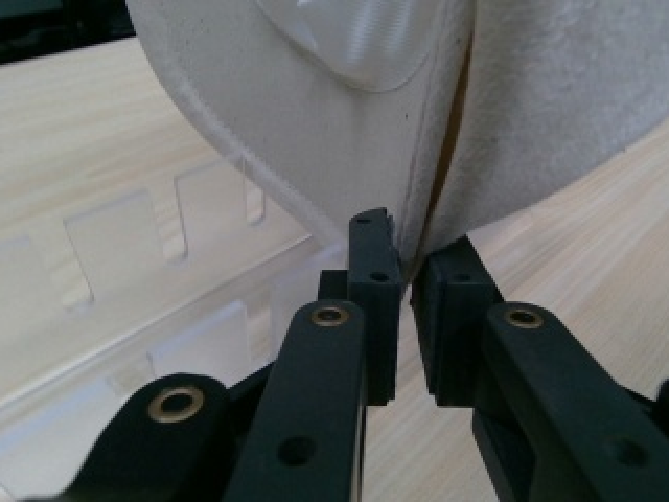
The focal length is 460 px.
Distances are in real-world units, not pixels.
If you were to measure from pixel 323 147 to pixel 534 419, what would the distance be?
0.430ft

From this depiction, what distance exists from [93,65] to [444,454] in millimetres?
382

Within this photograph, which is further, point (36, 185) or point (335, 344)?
point (36, 185)

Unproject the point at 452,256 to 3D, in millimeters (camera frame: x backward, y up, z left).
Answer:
(-92, -1, -24)

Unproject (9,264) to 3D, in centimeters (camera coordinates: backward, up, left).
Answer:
(-18.7, -0.5, 12.6)

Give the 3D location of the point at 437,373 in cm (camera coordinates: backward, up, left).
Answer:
(-8.7, -2.4, -2.0)

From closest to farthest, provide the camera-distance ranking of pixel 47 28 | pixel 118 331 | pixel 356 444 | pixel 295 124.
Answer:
pixel 356 444 < pixel 295 124 < pixel 118 331 < pixel 47 28

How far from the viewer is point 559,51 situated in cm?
6.8

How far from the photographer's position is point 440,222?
90 millimetres

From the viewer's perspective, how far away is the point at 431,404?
185 mm

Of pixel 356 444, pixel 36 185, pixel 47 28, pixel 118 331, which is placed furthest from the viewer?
pixel 47 28

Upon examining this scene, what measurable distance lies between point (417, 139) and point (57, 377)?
0.597ft

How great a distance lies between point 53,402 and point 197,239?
0.084 meters

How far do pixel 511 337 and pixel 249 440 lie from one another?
0.042 meters

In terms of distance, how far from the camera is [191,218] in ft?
0.665

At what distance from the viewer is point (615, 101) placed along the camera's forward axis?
0.245ft

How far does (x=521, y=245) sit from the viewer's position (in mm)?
248

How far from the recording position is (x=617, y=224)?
0.261 m

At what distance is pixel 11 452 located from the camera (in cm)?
16.8

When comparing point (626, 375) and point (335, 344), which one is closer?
point (335, 344)

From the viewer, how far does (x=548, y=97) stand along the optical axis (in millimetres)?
72

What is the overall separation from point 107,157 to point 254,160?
155 millimetres

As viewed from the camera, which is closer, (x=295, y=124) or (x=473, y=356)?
(x=473, y=356)
